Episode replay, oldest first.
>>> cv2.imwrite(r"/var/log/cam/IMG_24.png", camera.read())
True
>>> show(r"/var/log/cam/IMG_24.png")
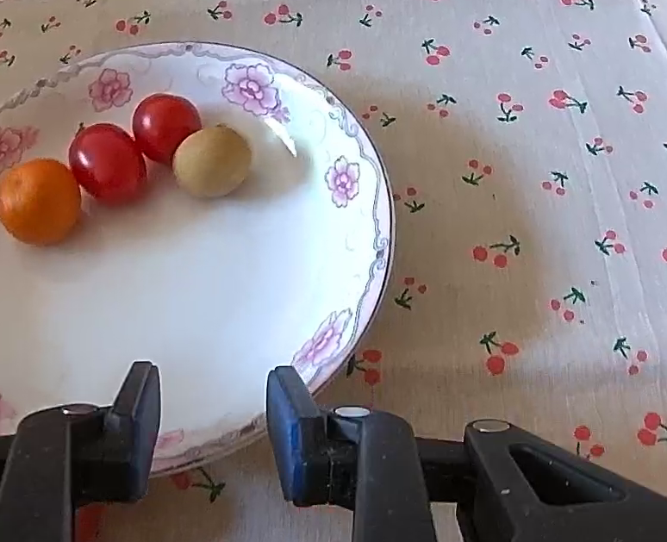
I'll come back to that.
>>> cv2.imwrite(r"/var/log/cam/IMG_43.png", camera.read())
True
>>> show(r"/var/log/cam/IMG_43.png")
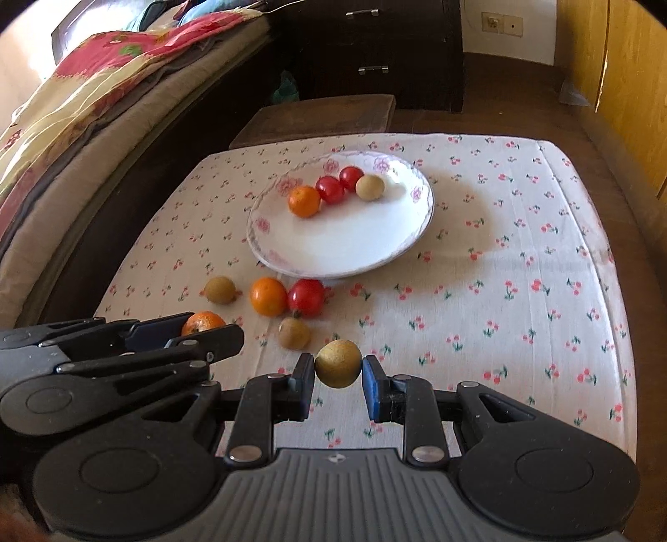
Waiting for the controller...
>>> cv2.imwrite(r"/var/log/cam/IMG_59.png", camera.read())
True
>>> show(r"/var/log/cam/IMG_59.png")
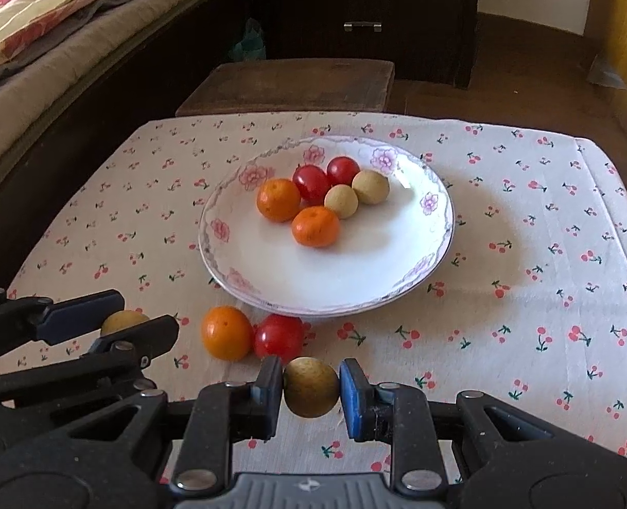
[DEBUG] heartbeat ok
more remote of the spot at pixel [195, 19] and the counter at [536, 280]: The spot at pixel [195, 19].
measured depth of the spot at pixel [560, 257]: 25.6 centimeters.
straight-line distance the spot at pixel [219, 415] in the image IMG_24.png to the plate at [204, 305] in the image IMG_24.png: 4.7 centimeters.
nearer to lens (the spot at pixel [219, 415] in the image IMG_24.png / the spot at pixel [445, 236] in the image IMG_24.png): The spot at pixel [219, 415] in the image IMG_24.png.
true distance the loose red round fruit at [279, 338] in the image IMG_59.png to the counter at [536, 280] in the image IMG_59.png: 18.8 centimeters.
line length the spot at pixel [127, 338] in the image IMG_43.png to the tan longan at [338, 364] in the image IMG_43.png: 12.2 centimeters.
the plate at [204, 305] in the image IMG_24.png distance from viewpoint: 22.9 centimeters.
